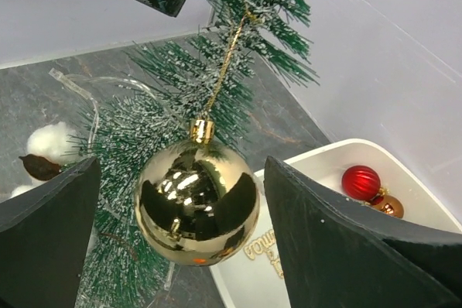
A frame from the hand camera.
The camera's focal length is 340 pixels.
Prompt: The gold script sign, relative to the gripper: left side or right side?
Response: right

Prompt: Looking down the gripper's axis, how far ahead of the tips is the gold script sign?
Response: roughly 9.2 centimeters

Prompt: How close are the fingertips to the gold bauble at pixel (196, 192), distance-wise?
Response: roughly 3.2 centimeters

